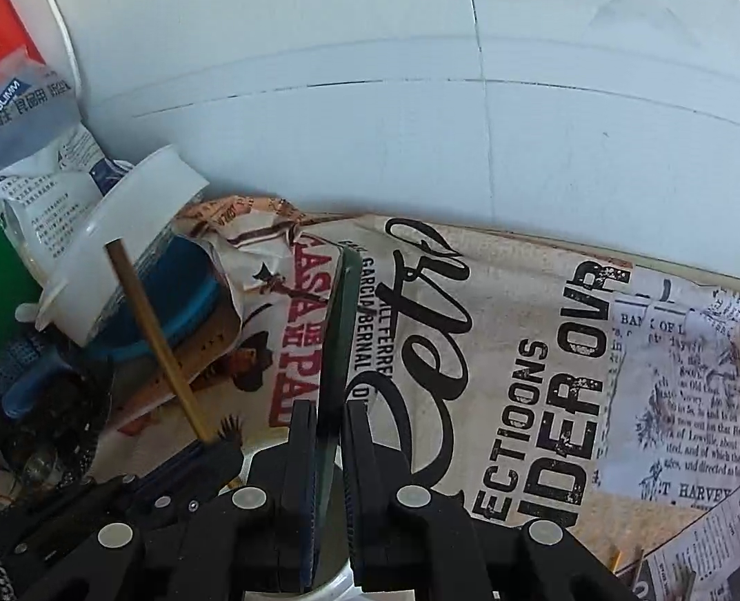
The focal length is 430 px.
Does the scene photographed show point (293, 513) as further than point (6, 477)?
No

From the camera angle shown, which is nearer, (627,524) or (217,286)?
(627,524)

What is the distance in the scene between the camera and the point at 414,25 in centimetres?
21.5

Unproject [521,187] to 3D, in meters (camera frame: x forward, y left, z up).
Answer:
(0.283, -0.109, 0.080)

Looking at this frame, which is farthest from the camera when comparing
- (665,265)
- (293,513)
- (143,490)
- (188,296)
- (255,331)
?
(255,331)

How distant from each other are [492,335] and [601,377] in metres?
0.09

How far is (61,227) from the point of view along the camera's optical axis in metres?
0.26

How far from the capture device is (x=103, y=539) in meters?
0.06

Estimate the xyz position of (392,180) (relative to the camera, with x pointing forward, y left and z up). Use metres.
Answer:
(0.322, -0.019, 0.093)

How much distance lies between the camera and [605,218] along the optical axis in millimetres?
271

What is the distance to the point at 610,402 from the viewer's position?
26.3 cm

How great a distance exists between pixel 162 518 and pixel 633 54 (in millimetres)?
320

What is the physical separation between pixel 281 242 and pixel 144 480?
0.26 meters

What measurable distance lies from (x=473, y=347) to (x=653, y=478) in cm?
17.0

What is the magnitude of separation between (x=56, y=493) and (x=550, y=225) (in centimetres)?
35.4

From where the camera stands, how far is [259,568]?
6.2 centimetres

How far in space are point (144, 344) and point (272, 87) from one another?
229 millimetres

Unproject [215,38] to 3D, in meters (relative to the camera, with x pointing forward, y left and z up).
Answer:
(0.256, 0.108, 0.196)

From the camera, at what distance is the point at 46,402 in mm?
284

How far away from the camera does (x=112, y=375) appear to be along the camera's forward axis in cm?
29.8

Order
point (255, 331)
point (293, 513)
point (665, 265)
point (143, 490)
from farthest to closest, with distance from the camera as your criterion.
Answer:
point (255, 331) > point (665, 265) > point (143, 490) > point (293, 513)

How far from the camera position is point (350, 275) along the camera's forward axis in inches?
5.28
